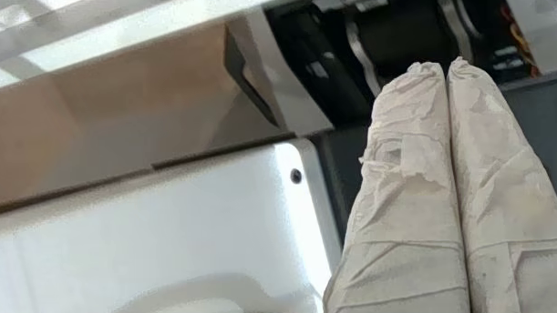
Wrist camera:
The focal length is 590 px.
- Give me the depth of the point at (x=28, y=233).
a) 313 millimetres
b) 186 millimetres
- a
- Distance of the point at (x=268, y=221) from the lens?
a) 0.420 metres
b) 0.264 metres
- a
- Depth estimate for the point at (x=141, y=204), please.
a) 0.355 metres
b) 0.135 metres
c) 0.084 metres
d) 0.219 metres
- a
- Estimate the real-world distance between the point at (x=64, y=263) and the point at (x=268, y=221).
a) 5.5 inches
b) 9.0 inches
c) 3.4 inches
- a
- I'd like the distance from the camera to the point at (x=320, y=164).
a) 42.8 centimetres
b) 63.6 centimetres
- a
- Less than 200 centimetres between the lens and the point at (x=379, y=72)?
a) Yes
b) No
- a
